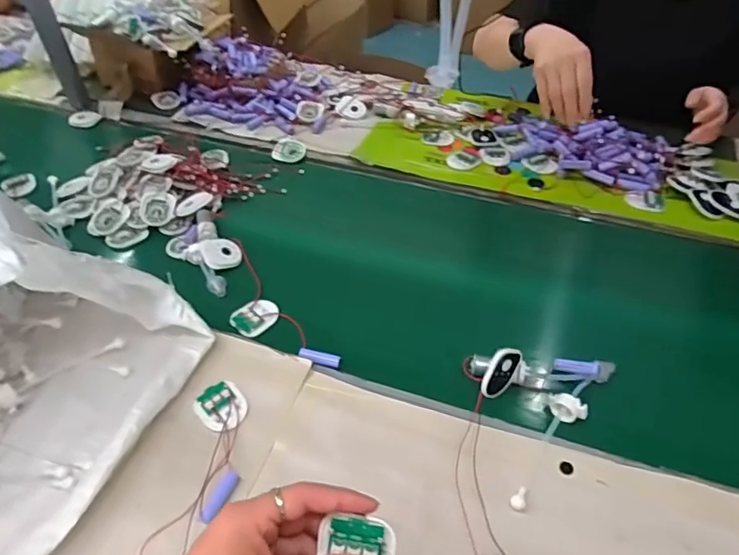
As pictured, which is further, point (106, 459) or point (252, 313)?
point (252, 313)

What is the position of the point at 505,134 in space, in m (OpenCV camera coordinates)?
(0.257, -0.270, 1.003)

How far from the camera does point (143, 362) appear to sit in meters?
0.629

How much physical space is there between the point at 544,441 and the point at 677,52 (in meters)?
0.831

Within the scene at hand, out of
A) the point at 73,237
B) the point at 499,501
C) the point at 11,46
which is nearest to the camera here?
the point at 499,501

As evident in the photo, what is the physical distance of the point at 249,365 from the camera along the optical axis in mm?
613

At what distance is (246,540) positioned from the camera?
1.003 feet

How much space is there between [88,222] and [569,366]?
73.8 cm

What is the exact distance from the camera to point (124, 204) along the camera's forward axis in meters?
0.842

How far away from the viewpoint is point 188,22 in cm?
108.6

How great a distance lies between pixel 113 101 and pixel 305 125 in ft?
1.394

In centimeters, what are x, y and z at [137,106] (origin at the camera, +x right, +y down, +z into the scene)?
(-48.2, -35.6, 110.4)

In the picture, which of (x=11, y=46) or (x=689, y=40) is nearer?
(x=689, y=40)

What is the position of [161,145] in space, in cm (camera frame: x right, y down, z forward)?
(-39.1, -24.8, 99.8)

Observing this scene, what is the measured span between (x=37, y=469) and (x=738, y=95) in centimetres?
129.8

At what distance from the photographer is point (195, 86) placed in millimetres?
1114

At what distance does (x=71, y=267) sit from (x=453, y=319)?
0.723 m

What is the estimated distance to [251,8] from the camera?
1624 millimetres

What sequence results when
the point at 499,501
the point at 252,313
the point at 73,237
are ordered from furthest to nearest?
the point at 73,237
the point at 252,313
the point at 499,501

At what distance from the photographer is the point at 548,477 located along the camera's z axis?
20.48 inches

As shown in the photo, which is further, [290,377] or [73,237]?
[73,237]

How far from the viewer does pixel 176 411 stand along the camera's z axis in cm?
58.2

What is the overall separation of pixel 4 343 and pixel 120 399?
0.146m
